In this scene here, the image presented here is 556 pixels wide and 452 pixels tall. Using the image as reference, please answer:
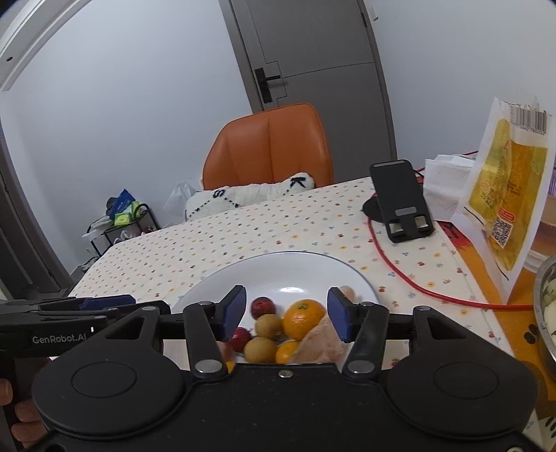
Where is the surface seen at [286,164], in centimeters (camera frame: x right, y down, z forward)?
(0.3, -20.0, 78.2)

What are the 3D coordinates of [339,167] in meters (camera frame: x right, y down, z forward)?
(0.364, -0.426, 1.717)

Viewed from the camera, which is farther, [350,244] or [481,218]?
[350,244]

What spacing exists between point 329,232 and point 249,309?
0.544 feet

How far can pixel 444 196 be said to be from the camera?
28.8 centimetres

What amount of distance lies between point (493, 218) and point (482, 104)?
0.740 meters

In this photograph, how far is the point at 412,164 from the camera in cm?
139.6

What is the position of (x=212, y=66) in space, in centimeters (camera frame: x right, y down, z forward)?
(-47.1, -104.2, 137.0)

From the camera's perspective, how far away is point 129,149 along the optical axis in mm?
1617

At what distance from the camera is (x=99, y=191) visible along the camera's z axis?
5.806 feet

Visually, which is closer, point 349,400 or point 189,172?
point 349,400

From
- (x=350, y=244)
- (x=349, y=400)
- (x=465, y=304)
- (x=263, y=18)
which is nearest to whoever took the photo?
(x=349, y=400)

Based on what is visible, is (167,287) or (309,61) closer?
(167,287)

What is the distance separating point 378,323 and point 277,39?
1.702 metres

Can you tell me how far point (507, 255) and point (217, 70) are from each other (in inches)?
67.70

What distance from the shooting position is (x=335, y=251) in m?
0.323

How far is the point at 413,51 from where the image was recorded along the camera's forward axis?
91.3 cm

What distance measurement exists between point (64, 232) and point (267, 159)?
2.551 meters

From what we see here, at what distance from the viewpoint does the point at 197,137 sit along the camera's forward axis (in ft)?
5.271

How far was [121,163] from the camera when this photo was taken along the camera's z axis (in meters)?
1.666

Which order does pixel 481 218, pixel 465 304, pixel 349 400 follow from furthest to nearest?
pixel 481 218 > pixel 465 304 > pixel 349 400

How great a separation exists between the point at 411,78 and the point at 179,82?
1.408 meters

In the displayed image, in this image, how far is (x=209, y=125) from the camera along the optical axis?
1570 millimetres
